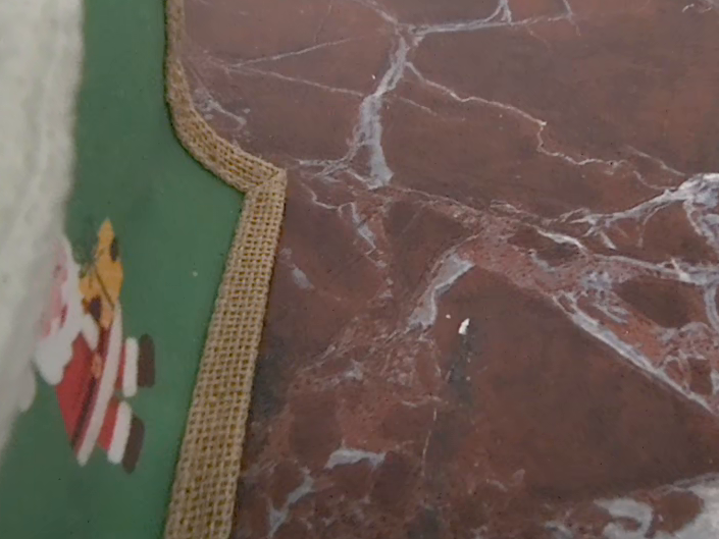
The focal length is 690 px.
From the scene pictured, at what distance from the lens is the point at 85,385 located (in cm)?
14.2

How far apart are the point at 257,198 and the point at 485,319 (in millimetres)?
79

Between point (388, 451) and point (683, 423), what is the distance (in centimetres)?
8.6

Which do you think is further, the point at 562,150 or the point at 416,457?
the point at 562,150

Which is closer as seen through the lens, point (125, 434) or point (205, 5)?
point (125, 434)

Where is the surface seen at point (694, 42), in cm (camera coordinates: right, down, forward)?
(15.0, -9.5, 28.8)

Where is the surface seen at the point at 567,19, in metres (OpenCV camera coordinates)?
(0.093, -0.103, 0.291)

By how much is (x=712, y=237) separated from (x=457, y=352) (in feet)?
0.34

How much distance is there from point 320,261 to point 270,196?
2.6 cm

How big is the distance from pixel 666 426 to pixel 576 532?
42 mm

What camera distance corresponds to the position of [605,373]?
19.8 cm

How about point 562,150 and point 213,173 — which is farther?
point 562,150

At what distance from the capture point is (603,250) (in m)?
0.22

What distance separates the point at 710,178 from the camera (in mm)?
244

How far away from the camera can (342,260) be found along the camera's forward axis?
0.21m

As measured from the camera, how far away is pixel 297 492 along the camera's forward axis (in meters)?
0.18

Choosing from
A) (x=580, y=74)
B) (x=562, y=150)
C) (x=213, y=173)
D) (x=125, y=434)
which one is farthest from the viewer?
(x=580, y=74)

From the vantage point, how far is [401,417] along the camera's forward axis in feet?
0.61

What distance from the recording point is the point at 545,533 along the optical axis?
0.17 meters

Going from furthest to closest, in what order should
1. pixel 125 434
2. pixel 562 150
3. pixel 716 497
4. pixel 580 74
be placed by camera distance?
pixel 580 74
pixel 562 150
pixel 716 497
pixel 125 434

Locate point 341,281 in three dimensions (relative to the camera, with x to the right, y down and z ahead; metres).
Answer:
(-0.004, 0.003, 0.210)

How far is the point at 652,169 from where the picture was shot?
0.803 ft

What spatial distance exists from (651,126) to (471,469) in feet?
0.50
